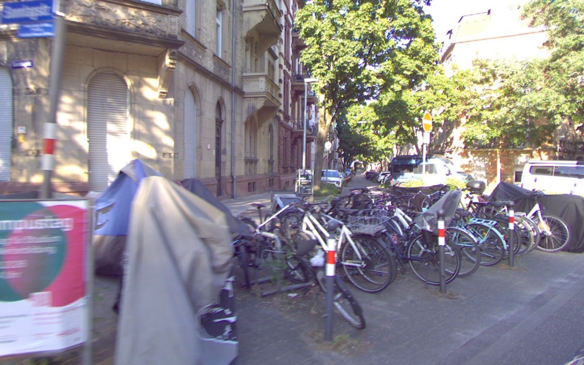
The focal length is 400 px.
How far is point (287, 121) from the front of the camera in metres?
29.5

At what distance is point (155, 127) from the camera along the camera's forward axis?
426 inches

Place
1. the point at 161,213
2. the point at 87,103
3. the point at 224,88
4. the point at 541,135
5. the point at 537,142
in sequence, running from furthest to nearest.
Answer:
the point at 537,142 > the point at 541,135 > the point at 224,88 > the point at 87,103 > the point at 161,213

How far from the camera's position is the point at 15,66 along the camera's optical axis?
9092mm

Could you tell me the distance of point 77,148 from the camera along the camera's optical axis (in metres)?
9.67

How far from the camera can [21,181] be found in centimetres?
918

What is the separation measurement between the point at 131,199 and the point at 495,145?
136 ft

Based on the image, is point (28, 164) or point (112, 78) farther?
point (112, 78)

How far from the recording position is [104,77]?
1030 cm

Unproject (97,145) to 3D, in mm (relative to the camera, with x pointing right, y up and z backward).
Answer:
(-5298, 959, -10305)

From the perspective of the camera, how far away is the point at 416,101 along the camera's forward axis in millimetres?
36212

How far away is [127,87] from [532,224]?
32.5 ft

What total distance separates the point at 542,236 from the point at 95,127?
34.1 ft

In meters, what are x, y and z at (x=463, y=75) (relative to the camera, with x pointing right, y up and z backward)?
(15.54, 9.46, -37.91)

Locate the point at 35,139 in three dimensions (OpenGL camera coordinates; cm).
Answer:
(-628, 100, -910)

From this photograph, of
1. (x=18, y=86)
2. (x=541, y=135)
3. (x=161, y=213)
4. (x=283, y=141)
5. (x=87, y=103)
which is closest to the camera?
(x=161, y=213)

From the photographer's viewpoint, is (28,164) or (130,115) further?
(130,115)

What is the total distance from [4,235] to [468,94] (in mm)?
34938

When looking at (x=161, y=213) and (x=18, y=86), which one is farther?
(x=18, y=86)

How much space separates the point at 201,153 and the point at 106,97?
12.3 feet

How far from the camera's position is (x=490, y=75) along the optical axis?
110 ft

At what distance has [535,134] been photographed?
33.2 metres

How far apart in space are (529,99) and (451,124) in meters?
19.2
